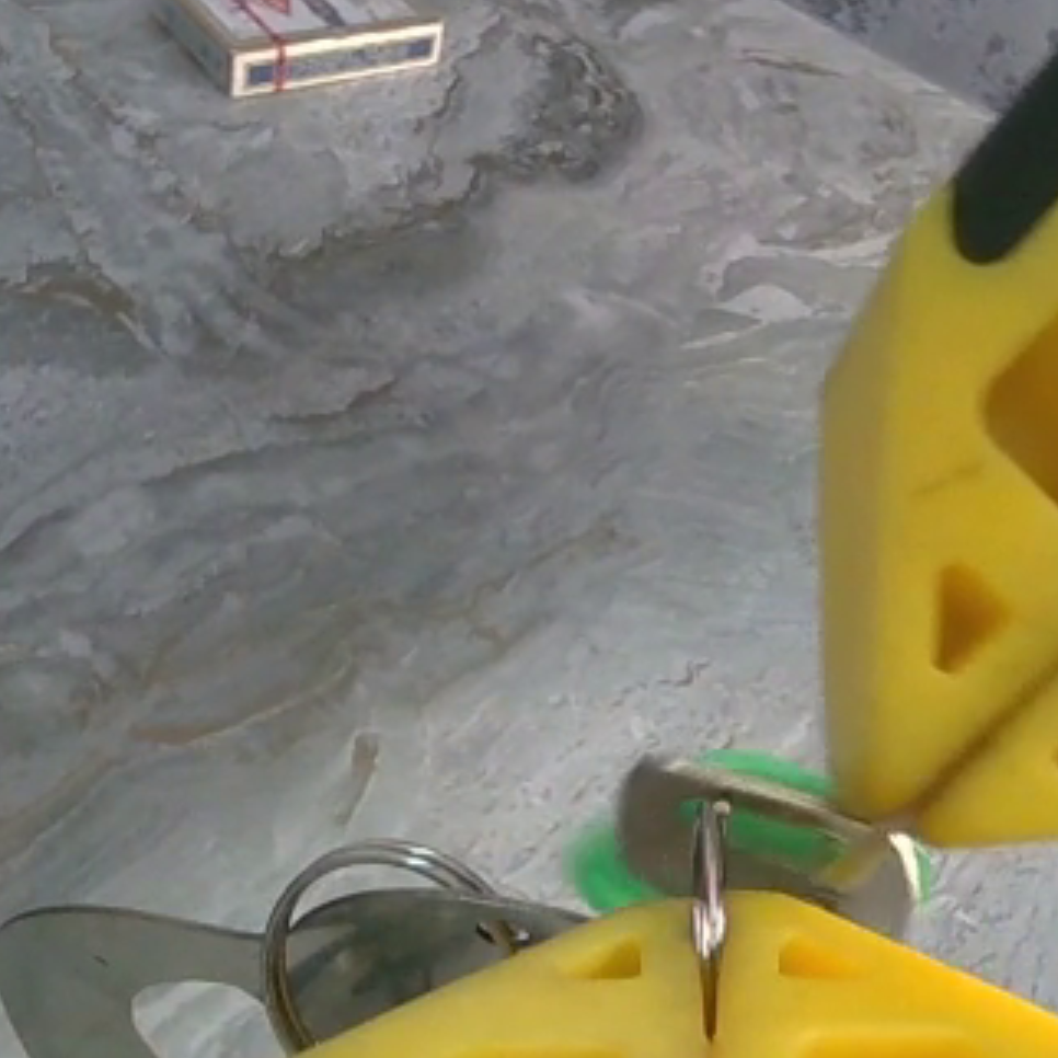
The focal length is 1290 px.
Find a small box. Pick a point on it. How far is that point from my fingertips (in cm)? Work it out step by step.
Where the fingertips would meet: at (701, 973), depth ≈ 9.3 cm
Small box: at (277, 24), depth ≈ 45.4 cm
Ahead = object depth − fingertip depth = 45.4 − 9.3 = 36.1 cm
Right of the fingertips ≈ -14.5 cm
Down from the fingertips ≈ -19.9 cm
Straight-line distance = √(ahead² + right² + down²) = √(36.1² + (-14.5)² + (-19.9)²) = 43.7 cm
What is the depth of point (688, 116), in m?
0.532
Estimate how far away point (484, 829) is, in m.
0.291
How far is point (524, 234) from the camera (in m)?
0.444
